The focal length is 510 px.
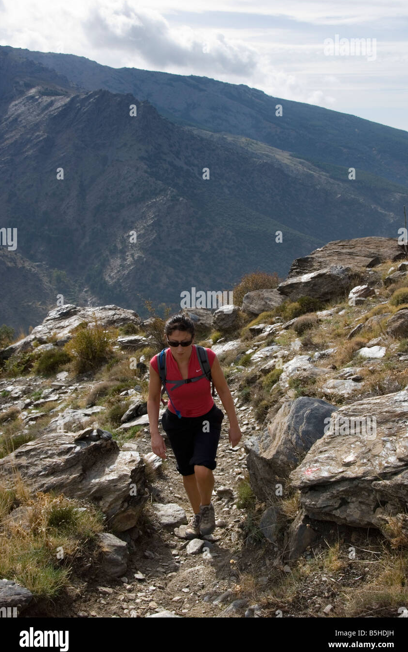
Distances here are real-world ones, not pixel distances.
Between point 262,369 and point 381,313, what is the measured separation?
8.28 ft

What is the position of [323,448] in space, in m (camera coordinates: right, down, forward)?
(0.97, 0.99, 4.14)

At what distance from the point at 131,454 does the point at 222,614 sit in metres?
2.30

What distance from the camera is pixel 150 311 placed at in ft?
48.5

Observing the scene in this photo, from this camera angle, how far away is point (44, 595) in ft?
11.2

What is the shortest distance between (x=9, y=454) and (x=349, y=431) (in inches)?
136

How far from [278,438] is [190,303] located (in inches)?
484

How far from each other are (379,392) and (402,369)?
2.16ft

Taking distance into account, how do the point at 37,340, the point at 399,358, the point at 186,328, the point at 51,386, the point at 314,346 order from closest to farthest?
the point at 186,328
the point at 399,358
the point at 314,346
the point at 51,386
the point at 37,340

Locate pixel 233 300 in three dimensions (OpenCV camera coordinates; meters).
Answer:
(1.03, -0.89, 17.90)

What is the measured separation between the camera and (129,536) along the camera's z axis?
15.5ft

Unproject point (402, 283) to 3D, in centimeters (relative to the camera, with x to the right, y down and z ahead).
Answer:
(444, -94, 1131)

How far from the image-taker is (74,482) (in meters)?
4.83

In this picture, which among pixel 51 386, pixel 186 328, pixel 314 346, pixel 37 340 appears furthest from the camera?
pixel 37 340

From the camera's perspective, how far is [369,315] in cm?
950

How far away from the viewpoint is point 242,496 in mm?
5101

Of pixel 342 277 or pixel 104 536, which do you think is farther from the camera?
pixel 342 277

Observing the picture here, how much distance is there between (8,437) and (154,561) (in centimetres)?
536

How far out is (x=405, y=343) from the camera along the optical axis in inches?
268

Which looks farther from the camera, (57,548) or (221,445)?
(221,445)

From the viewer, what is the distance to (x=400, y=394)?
4365 mm

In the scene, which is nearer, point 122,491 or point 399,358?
point 122,491

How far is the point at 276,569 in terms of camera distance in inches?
151
